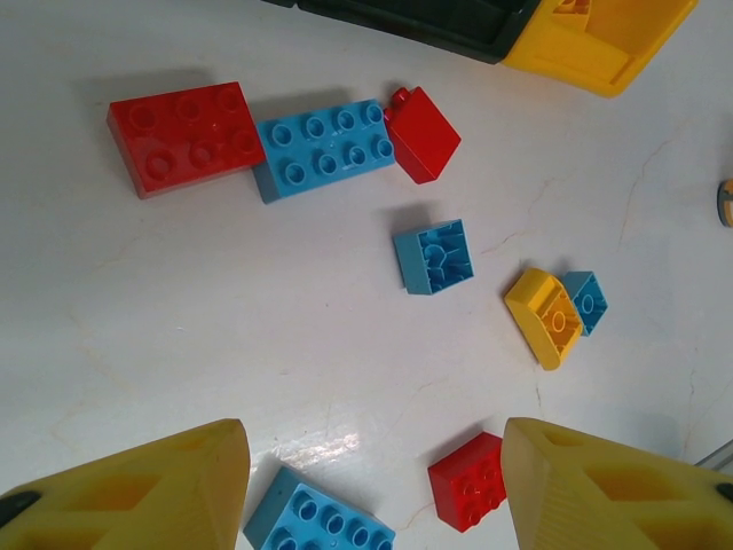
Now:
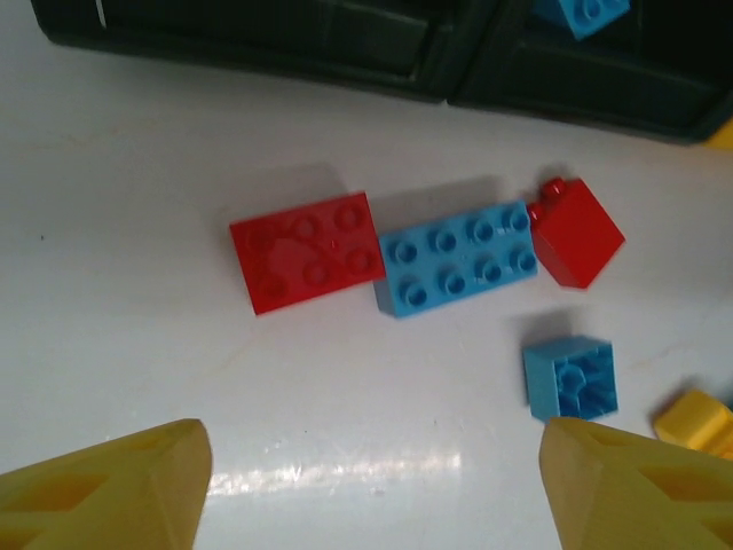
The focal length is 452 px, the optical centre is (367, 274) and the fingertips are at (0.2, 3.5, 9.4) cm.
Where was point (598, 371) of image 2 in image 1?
[455, 248]
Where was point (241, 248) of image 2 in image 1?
[124, 127]
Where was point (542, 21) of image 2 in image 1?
out of view
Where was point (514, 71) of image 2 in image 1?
out of view
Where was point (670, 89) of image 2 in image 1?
[472, 8]
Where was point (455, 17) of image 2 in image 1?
out of view
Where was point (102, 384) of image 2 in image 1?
out of view
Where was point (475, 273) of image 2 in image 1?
[344, 156]
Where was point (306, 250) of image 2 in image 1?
[189, 131]
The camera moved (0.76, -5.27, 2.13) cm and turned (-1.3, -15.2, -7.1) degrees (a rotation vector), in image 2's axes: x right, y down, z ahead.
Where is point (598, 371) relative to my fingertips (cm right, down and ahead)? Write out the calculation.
Match in image 1: (455, 248)
Lens distortion: small
Corrected for the turn = (455, 248) rotated by (1.3, 15.2, 7.1) degrees = (593, 255)
Shift in y = 255 - 371 = -116 px
Pixels from centre = 255 - 274 = -19 px
Depth = (focal length · move down - pixels from centre · move ahead) / shift = (452 · (-5.27) - (-19) · 2.13) / (-116) = (-2382.04 - (-40.47)) / (-116) = -2341.57 / (-116) = 20.2 cm
Right of the camera = (x - centre x) · depth / focal length = (598 - 367) · 20.2 / 452 = 10.3 cm
Down from the camera = (y - centre y) · depth / focal length = (371 - 274) · 20.2 / 452 = 4.3 cm
Offset = (right, down, depth) - fingertips = (10.3, 4.3, 20.2) - (0.2, 3.5, 9.4) = (10.1, 0.8, 10.8) cm
Would closing now pinch that exact spot? no
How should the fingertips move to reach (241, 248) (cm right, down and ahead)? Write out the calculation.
Match in image 1: (124, 127)
Lens distortion: small
Corrected for the turn = (124, 127) rotated by (1.3, 15.2, 7.1) degrees = (279, 110)
Shift in y = 110 - 248 = -138 px
Pixels from centre = 110 - 274 = -164 px
Depth = (focal length · move down - pixels from centre · move ahead) / shift = (452 · (-5.27) - (-164) · 2.13) / (-138) = (-2382.04 - (-349.32)) / (-138) = -2032.72 / (-138) = 14.7 cm
Right of the camera = (x - centre x) · depth / focal length = (241 - 367) · 14.7 / 452 = -4.1 cm
Down from the camera = (y - centre y) · depth / focal length = (248 - 274) · 14.7 / 452 = -0.8 cm
Offset = (right, down, depth) - fingertips = (-4.1, -0.8, 14.7) - (0.2, 3.5, 9.4) = (-4.3, -4.3, 5.3) cm
Would closing now pinch that exact spot? no
